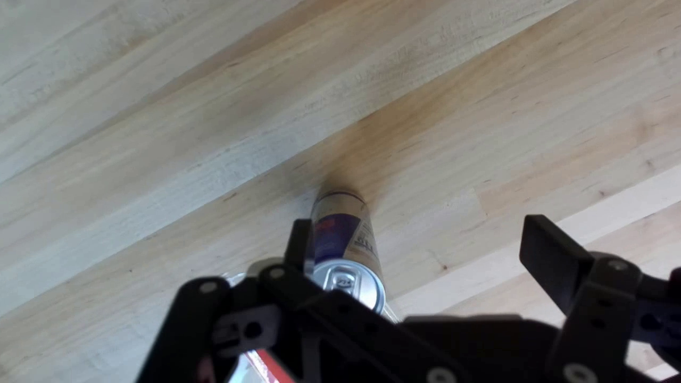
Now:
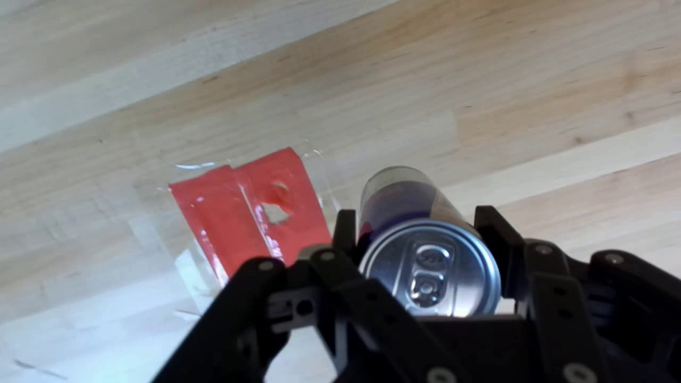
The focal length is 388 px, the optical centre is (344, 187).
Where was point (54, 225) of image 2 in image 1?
[94, 356]
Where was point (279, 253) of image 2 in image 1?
hidden
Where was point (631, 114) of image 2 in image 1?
[650, 162]
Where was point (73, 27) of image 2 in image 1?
[91, 171]
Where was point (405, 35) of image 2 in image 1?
[415, 126]
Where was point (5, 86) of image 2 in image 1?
[31, 236]
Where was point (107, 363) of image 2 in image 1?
out of view
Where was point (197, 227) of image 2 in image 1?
hidden
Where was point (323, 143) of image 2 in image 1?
hidden
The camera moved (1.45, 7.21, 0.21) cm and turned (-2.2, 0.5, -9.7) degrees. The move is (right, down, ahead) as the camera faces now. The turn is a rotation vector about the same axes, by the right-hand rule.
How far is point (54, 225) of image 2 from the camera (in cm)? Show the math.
In image 1: (94, 356)
Lens distortion: small
Without the rotation = (94, 356) rotated by (2.2, -0.5, 9.7) degrees = (69, 295)
Parallax in y = 295 - 225 = 70 px
Pixels from centre = 295 - 187 = 108 px
Depth = (focal length * move down - pixels from centre * move ahead) / parallax = (388 * 7.21 - 108 * 0.21) / 70 = (2797.48 - 22.68) / 70 = 2774.8 / 70 = 39.6 cm
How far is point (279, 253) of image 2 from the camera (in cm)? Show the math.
In image 1: hidden, so can't triangulate
Depth by eye ~ 39.1 cm
